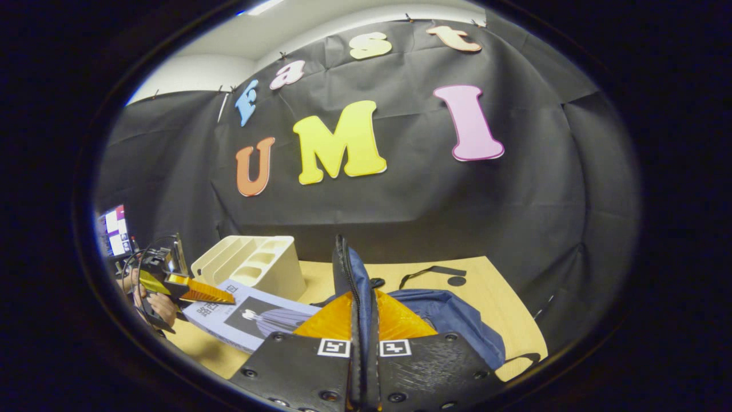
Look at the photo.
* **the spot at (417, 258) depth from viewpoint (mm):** 632
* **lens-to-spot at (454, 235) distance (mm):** 563
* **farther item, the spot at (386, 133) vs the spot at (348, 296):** spot at (386, 133)
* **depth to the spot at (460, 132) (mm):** 445
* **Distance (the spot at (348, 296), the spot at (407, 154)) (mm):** 529
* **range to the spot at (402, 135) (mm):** 531
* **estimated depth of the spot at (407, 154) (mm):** 536
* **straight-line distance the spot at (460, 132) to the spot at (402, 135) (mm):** 186
